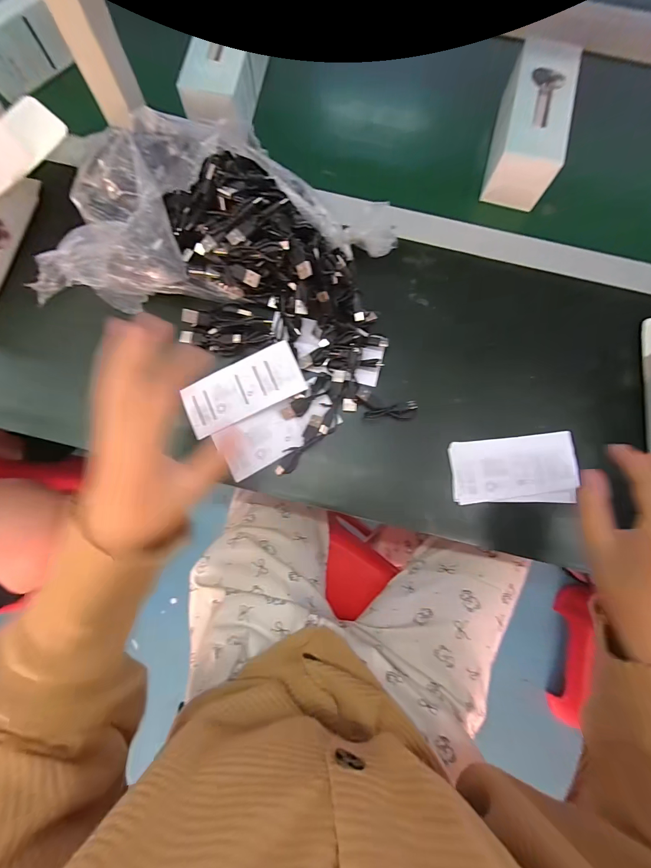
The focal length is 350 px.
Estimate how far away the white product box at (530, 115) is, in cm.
39.5
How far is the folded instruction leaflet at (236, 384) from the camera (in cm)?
34.9
